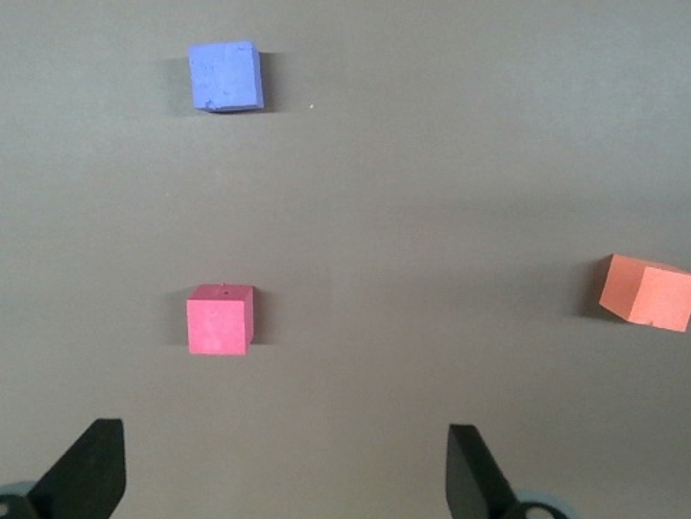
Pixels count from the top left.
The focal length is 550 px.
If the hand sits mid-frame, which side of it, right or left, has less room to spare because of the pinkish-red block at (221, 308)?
left
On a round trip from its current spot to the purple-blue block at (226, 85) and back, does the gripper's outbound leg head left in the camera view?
yes
